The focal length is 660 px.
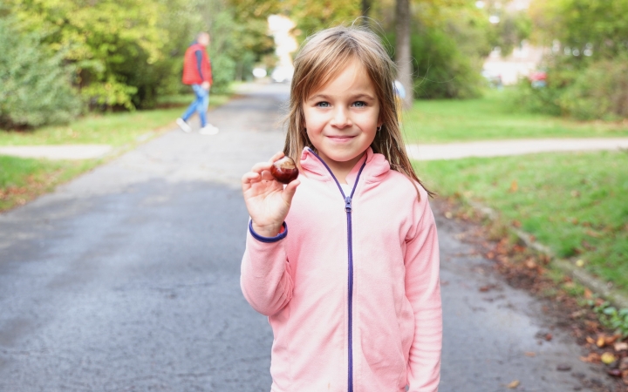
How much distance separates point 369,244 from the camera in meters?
1.87

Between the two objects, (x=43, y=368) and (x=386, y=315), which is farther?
(x=43, y=368)

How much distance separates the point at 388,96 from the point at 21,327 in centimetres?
328

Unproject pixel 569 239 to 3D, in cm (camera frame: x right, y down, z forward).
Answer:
(221, 37, 568)

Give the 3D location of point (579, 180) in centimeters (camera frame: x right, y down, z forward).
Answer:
(303, -17, 750)

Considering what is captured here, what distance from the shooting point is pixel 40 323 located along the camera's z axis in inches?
170

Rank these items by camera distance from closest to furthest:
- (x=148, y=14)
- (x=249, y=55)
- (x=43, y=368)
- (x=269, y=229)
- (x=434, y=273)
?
(x=269, y=229)
(x=434, y=273)
(x=43, y=368)
(x=148, y=14)
(x=249, y=55)

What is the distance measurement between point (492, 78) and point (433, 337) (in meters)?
47.1

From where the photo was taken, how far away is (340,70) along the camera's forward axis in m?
1.89

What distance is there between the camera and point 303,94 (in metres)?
1.97

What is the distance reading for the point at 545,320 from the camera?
14.6ft

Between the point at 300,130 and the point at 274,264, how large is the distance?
567 millimetres

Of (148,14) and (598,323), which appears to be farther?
(148,14)

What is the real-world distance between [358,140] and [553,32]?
20180 mm

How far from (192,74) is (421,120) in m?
6.17

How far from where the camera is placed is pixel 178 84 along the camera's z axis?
25.2 meters

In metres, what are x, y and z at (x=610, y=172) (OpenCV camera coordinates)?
(3.49, -0.28, 7.74)

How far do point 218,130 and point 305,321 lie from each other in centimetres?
1405

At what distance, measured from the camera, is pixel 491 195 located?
25.2ft

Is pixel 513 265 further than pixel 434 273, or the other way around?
pixel 513 265

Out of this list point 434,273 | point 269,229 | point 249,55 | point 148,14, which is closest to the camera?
point 269,229

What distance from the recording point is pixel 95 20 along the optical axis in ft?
53.8

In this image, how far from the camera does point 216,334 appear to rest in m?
4.17
